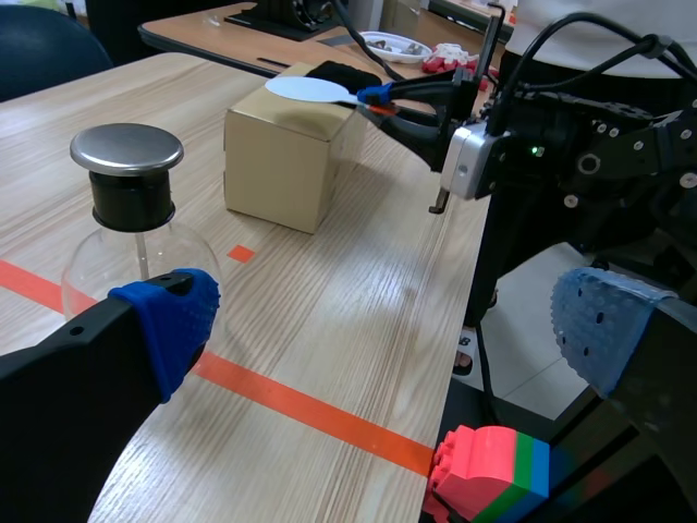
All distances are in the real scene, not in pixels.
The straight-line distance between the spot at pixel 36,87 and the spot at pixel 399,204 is 511mm.
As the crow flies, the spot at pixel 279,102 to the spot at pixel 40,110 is 334mm.
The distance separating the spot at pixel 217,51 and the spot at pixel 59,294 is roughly 601mm.
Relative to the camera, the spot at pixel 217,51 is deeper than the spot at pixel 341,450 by 490mm.
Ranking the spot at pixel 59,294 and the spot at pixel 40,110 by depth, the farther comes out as the spot at pixel 40,110.
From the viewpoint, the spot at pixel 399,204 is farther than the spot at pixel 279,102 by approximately 101mm.
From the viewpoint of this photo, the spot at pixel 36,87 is 567mm away.
